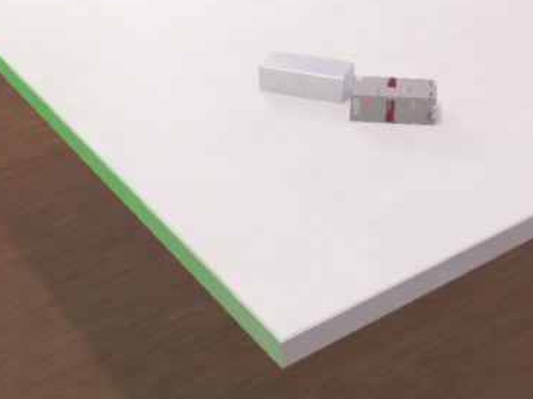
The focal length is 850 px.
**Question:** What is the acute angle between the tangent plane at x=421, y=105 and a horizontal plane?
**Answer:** 88°.

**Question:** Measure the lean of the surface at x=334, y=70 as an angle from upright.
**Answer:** 88°.

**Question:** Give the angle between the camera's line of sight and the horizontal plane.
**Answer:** 34°.

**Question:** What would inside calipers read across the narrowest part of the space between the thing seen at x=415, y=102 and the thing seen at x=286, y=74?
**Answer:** 0.9 cm.

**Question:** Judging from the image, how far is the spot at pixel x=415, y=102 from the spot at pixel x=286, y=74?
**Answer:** 14.8 cm.

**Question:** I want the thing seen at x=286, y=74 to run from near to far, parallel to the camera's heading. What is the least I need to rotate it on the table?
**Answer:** 67°.

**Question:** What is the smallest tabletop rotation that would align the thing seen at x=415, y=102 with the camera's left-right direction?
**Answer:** 9°.

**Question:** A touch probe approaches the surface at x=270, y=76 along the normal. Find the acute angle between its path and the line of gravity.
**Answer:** 89°.

